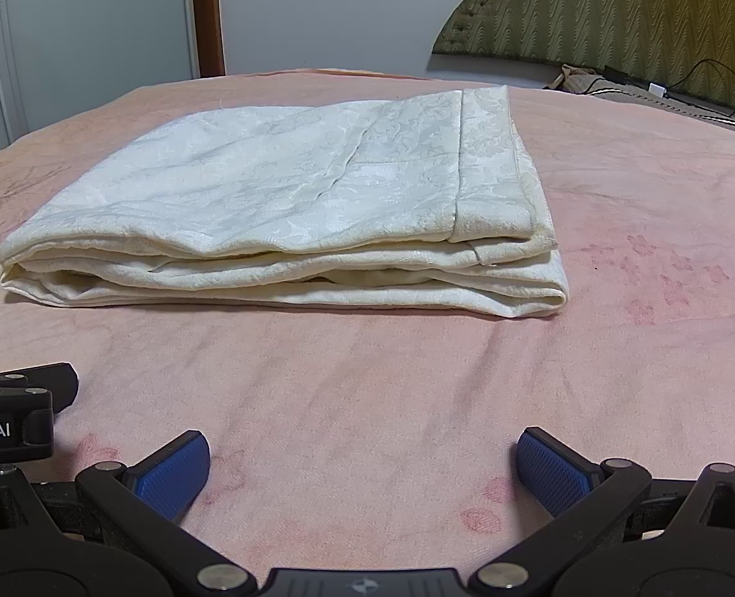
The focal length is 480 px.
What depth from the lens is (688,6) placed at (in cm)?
92.4

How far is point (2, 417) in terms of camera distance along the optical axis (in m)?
0.08

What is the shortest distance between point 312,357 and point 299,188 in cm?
10.6

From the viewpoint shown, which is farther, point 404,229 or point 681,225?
point 681,225

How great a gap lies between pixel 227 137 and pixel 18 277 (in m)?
0.17

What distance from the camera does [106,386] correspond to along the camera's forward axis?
0.16m

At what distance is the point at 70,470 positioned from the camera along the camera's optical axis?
12.4 centimetres

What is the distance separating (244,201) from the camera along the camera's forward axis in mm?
230

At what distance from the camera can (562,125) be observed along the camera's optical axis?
0.46 meters

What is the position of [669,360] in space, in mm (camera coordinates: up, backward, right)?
(-25, -172, 129)

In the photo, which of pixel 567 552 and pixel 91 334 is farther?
pixel 91 334

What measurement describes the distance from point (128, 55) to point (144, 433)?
4.227 ft

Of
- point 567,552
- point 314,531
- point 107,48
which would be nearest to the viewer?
point 567,552

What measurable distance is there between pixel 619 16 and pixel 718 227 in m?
1.14

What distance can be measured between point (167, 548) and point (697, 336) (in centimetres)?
22.4

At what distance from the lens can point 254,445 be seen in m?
0.14

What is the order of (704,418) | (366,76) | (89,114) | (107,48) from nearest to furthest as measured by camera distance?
1. (704,418)
2. (89,114)
3. (366,76)
4. (107,48)

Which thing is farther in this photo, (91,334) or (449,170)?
(449,170)

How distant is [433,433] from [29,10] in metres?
1.14

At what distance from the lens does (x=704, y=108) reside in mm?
1026

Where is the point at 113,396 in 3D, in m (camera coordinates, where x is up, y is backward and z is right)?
(-0.036, -0.159, -0.096)

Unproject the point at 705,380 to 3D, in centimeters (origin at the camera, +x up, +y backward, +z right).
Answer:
(-3.2, -16.1, 14.2)

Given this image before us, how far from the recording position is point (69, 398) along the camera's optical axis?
5.94 inches
